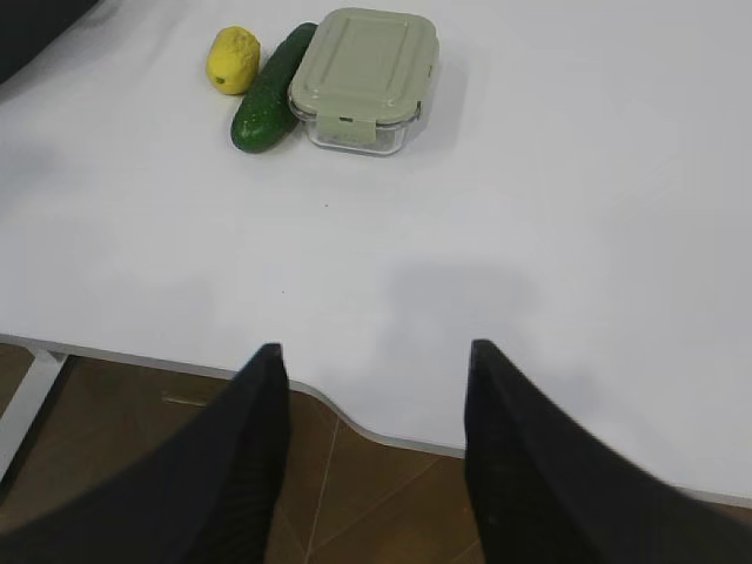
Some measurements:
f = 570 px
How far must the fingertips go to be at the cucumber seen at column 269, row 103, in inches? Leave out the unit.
15.4

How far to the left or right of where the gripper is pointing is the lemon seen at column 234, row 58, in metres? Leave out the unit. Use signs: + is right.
-0.111

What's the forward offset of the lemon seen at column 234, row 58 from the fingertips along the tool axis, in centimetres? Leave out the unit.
43.0

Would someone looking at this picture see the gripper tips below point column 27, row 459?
no

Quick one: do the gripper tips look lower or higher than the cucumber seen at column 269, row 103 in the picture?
lower

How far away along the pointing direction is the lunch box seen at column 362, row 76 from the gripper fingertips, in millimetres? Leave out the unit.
369

